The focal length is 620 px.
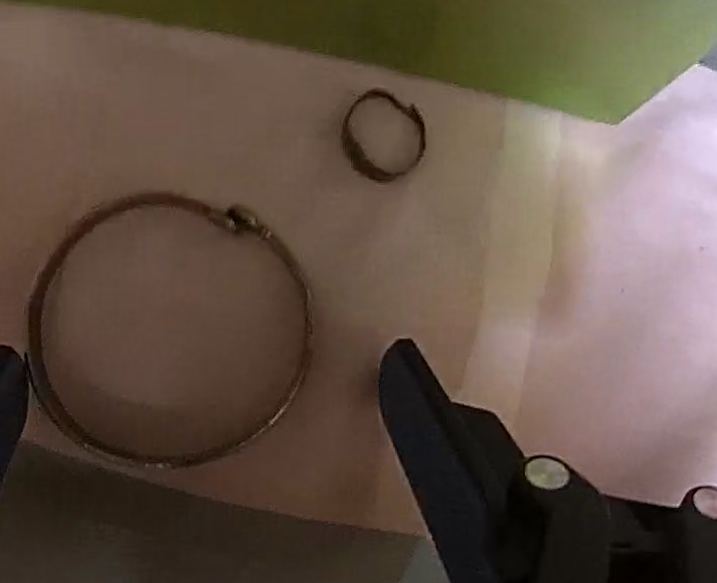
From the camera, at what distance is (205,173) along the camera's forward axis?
131 millimetres

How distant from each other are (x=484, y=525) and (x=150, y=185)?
97mm

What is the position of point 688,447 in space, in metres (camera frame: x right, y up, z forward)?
(0.089, -0.043, 0.144)

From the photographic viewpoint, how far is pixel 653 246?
0.15m

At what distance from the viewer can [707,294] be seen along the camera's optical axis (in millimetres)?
151

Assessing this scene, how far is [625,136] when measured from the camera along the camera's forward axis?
0.15 m

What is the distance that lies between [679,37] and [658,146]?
51 mm

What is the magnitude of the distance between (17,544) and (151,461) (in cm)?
3.7

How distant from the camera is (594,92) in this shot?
0.14m

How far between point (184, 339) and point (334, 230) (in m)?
0.04

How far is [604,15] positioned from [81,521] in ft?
0.48

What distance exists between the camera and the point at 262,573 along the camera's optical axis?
12.3cm

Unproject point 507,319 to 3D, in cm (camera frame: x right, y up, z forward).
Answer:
(3.4, -0.7, 13.9)

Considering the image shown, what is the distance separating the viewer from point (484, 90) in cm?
14.6

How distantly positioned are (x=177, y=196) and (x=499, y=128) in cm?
7.8

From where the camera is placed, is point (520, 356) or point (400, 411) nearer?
point (400, 411)

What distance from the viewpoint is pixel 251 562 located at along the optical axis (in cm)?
12.3

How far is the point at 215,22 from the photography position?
130 millimetres

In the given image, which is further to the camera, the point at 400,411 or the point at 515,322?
the point at 515,322

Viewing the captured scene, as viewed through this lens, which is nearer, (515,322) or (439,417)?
(439,417)

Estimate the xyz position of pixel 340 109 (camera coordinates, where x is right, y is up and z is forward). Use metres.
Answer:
(-0.003, 0.042, 0.139)
